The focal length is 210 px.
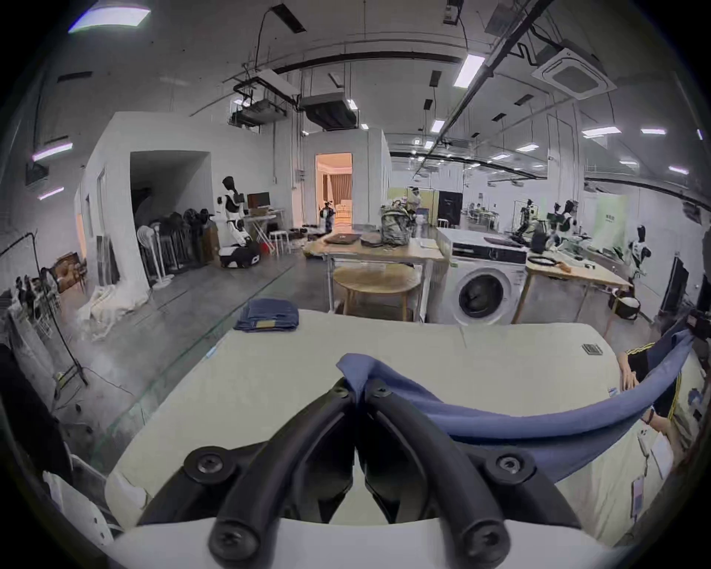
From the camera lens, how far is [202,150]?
3.010 m

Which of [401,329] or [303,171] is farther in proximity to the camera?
[303,171]

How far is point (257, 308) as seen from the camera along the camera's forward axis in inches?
36.24

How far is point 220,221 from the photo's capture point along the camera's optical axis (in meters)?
2.975

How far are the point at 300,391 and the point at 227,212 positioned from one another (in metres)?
3.385

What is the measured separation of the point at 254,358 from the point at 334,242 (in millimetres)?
1112

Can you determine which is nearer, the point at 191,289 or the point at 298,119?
the point at 191,289

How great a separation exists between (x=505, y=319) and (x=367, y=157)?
5.599m

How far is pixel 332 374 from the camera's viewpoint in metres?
0.640

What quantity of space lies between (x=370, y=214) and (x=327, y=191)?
1.665 meters

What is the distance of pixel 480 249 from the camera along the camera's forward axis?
118.7 cm

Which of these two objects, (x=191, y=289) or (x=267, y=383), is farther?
(x=191, y=289)

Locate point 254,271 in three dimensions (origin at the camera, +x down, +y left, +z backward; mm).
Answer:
(-215, 1629, -3158)

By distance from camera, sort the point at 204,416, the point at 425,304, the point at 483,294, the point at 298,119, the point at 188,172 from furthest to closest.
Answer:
1. the point at 298,119
2. the point at 188,172
3. the point at 425,304
4. the point at 483,294
5. the point at 204,416

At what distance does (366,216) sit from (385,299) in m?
4.237

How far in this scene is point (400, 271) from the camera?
1898 millimetres

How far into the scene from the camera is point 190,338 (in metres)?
1.605

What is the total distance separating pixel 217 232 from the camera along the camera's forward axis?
12.707 feet

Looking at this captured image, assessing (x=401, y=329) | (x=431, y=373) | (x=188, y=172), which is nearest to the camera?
(x=431, y=373)

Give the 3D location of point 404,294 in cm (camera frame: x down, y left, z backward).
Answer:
(7.5, -37.8, -160.9)

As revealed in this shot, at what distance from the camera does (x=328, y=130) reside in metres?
5.081

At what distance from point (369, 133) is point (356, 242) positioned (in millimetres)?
5243

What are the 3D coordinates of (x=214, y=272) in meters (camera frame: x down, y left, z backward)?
(-0.219, 2.449, -3.146)
